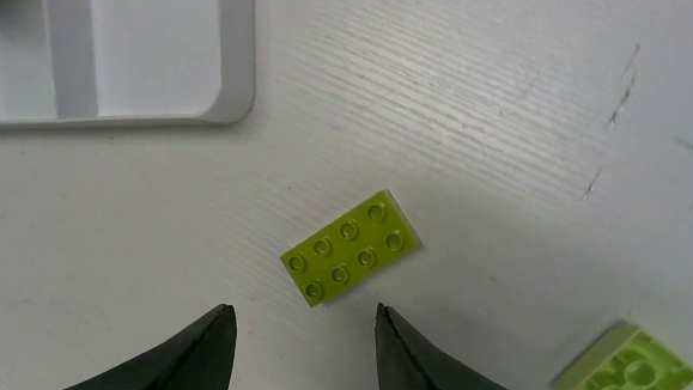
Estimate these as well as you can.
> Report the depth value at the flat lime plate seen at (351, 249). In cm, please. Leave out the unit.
23
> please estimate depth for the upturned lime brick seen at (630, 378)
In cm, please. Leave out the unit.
20
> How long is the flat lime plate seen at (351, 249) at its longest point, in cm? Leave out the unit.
6
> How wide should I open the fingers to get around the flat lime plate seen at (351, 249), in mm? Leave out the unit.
32
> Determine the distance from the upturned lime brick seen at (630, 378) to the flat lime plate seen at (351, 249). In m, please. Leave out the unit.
0.14
